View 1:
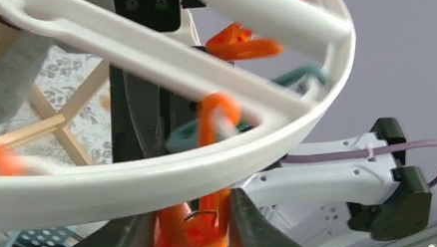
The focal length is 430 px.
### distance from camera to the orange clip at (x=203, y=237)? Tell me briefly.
Looks like 14.0 cm.

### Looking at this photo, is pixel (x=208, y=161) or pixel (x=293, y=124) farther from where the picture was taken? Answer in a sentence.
The more distant is pixel (x=293, y=124).

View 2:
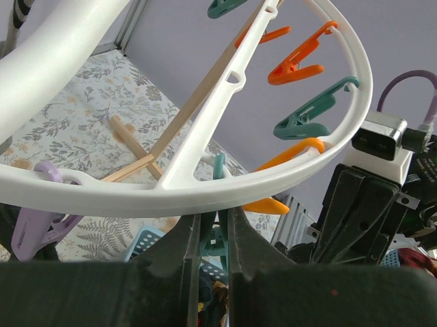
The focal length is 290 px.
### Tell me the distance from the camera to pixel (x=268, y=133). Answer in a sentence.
The depth is 88.5 cm.

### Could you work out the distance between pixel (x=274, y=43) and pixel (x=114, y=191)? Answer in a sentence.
That's roughly 75.0 cm.

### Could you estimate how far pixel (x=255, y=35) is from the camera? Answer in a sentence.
It's about 19.6 cm away.

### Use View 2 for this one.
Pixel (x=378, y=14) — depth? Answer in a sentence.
The camera is 63.2 cm from pixel (x=378, y=14).

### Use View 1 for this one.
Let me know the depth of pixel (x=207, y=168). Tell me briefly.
About 11.5 cm from the camera.

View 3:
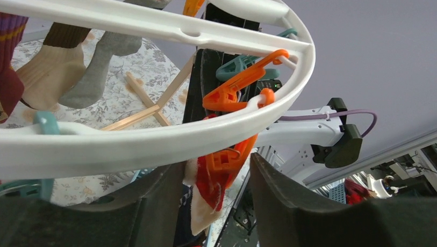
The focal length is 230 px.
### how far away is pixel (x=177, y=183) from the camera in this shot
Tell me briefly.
Around 12.3 cm.

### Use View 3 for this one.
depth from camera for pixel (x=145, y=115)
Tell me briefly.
About 64.8 cm from the camera.

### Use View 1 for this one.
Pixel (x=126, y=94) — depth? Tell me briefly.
25.1 cm or so.

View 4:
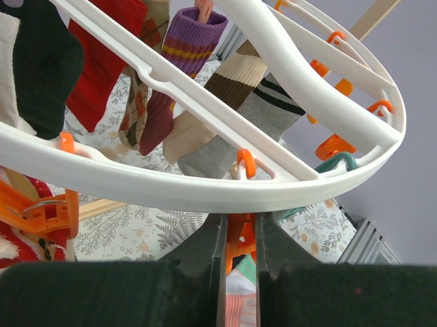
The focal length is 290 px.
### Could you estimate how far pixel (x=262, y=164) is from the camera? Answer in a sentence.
It's 13.0 cm away.

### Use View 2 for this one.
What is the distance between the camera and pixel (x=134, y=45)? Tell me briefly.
Roughly 91.9 cm from the viewpoint.

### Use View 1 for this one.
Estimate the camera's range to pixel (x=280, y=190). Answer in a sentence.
It's roughly 41.3 cm from the lens.

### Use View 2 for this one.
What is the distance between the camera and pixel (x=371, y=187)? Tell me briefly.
About 27.0 cm.

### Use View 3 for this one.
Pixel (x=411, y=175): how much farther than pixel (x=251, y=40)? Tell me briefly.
Roughly 80.3 cm.

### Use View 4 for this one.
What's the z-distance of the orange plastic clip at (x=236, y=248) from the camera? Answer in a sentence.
It's about 13.0 cm away.

